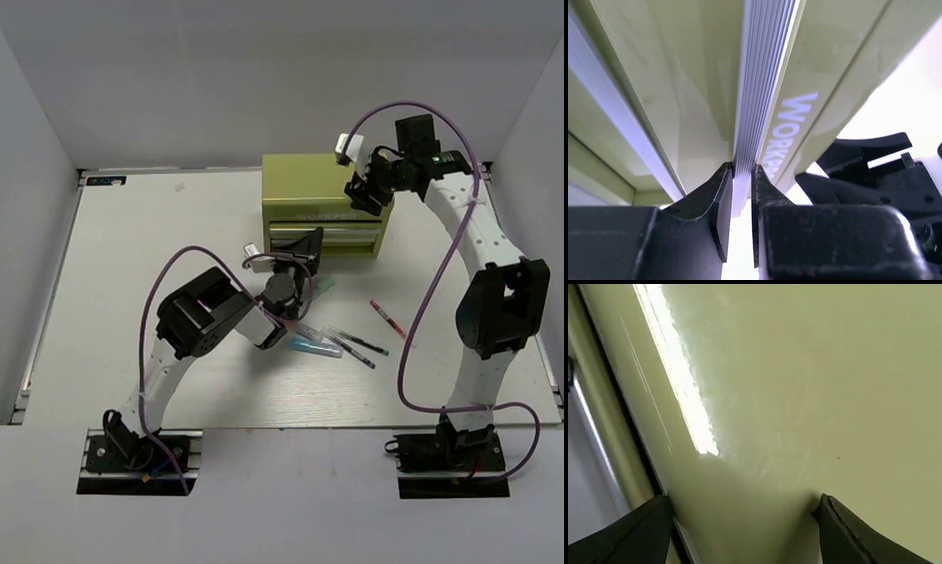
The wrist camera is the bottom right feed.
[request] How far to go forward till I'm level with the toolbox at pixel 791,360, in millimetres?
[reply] 38 mm.
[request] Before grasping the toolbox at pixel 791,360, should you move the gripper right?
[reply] Yes.
